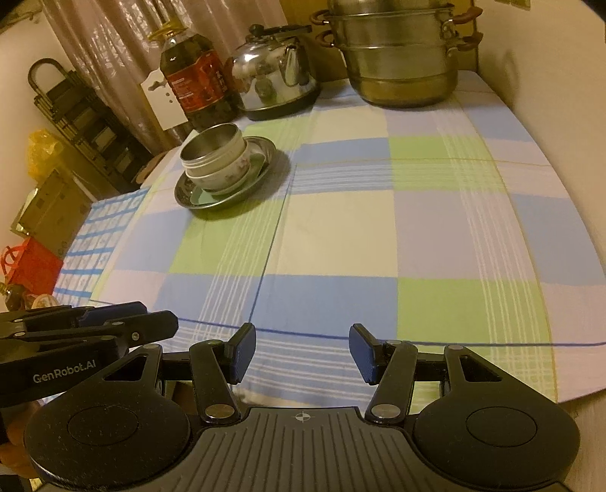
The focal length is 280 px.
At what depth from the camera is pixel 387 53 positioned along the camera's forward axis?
40.6 cm

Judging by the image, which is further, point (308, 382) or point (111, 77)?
point (111, 77)

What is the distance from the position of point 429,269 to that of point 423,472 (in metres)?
0.29

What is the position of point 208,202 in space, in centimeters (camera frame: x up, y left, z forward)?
(11.0, 17.3, 50.0)

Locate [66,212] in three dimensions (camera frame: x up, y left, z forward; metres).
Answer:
(0.295, 1.406, 1.240)

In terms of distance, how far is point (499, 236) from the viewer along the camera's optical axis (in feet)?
0.94

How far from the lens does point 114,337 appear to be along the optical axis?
12.6cm

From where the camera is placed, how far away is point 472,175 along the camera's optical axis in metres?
0.35

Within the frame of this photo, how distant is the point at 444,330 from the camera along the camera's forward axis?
0.25 m

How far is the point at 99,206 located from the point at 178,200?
54.57 inches

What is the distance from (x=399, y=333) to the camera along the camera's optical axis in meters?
0.27

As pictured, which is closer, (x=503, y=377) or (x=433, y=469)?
(x=433, y=469)

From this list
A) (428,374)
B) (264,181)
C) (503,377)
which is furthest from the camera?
(264,181)

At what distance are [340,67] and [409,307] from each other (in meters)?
0.70

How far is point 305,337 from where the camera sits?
0.980ft

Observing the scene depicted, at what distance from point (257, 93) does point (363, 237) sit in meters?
0.49

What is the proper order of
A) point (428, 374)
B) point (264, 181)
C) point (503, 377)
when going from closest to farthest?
point (503, 377), point (428, 374), point (264, 181)

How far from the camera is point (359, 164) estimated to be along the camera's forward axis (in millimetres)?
438

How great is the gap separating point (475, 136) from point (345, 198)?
0.28 m

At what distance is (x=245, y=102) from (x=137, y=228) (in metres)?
0.41

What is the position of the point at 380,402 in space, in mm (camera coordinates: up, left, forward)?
(-34, -19, 61)

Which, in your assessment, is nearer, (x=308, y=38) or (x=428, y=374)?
(x=428, y=374)

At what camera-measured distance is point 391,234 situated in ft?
1.12
